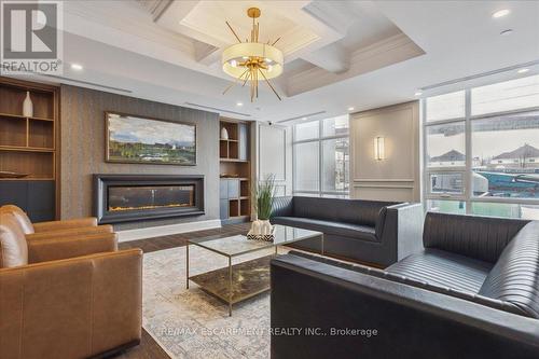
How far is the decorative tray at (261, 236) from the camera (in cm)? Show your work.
Edge pixels: (246, 235), (273, 235)
True size ≈ 29.7 cm
Size in the image = 273 - 246 = 27 px
Focal length ≈ 260 px
Distance = focal length · true size / size in the image = 260 · 29.7 / 27 = 286.0 cm
